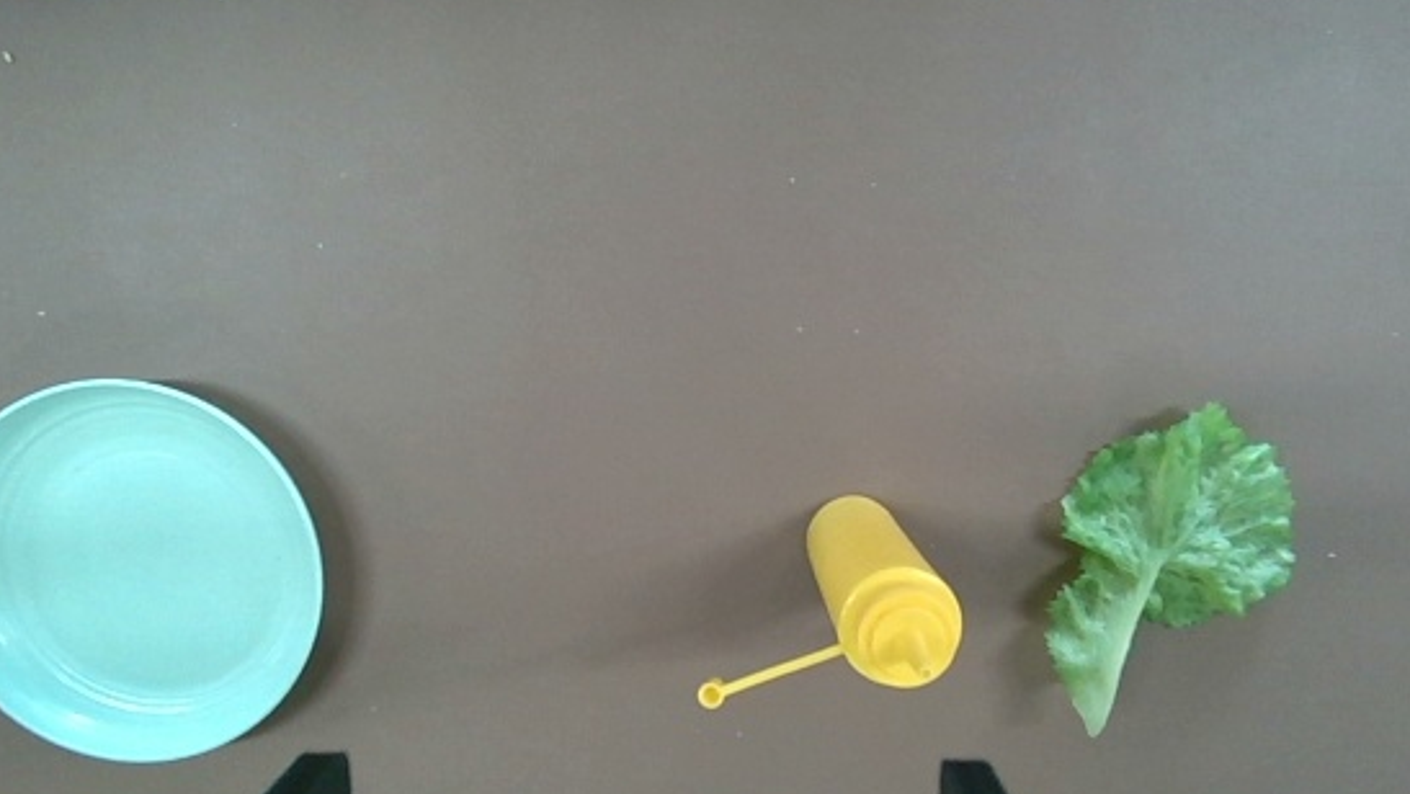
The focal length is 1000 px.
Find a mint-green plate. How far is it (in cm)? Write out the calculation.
Pixel: (127, 571)
Endpoints: (123, 380), (123, 759)
Span in the image = 759 - 380 = 379 px
True span: about 20.1 cm
Distance from the camera = focal length * true span / span in the image = 1000 * 20.1 / 379 = 53.0 cm
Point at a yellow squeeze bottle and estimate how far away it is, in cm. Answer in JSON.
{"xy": [895, 609], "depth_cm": 37.8}
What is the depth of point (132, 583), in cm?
52.1
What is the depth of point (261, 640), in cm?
52.2
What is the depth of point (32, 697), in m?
0.522
